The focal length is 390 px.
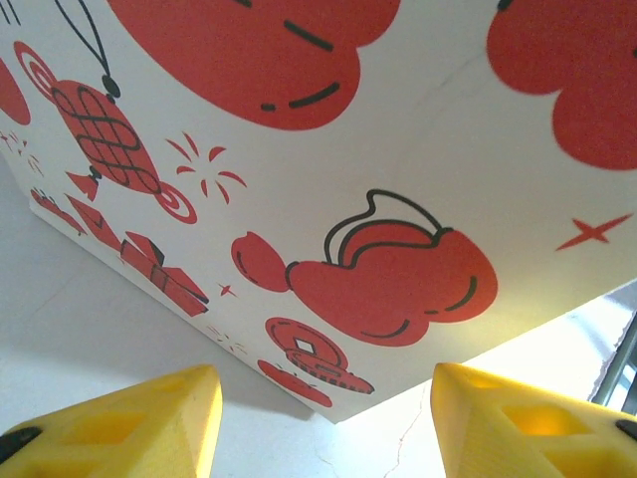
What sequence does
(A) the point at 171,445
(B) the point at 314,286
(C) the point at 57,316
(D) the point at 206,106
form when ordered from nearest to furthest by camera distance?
(A) the point at 171,445
(D) the point at 206,106
(B) the point at 314,286
(C) the point at 57,316

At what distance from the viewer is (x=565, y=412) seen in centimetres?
6.7

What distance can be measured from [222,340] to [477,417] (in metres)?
0.156

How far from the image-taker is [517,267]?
0.077 m

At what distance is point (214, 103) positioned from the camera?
8.6cm

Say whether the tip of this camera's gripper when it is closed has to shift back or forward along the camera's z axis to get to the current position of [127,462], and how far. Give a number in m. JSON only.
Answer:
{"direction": "back", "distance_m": 0.038}

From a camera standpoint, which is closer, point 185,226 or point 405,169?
point 405,169

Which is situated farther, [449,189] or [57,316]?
[57,316]

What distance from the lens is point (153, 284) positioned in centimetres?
19.9

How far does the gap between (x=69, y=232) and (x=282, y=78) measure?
18.9 cm

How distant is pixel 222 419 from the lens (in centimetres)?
19.3

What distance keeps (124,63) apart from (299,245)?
0.062 meters

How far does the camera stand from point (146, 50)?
0.085 metres

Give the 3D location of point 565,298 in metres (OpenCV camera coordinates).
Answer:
(0.049, 0.012, 0.076)

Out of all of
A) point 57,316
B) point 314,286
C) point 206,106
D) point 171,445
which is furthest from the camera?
point 57,316

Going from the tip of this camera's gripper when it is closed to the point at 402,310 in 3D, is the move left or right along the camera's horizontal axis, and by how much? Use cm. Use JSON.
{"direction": "right", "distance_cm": 2.1}

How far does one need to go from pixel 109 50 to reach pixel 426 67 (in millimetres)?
75

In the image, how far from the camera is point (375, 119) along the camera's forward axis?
0.231ft

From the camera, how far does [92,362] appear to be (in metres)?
0.191

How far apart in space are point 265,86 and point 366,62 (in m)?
0.022

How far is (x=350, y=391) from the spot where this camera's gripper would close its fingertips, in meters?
0.079

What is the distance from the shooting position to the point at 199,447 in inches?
3.15

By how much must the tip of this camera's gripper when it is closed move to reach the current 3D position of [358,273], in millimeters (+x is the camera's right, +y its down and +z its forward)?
(9, -25, 12)

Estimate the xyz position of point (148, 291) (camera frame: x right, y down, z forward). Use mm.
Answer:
(-92, 28, 210)

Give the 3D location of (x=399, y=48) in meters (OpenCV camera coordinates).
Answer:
(0.012, -0.029, 0.060)

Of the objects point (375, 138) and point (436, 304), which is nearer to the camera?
point (375, 138)

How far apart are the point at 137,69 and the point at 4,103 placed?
90 millimetres
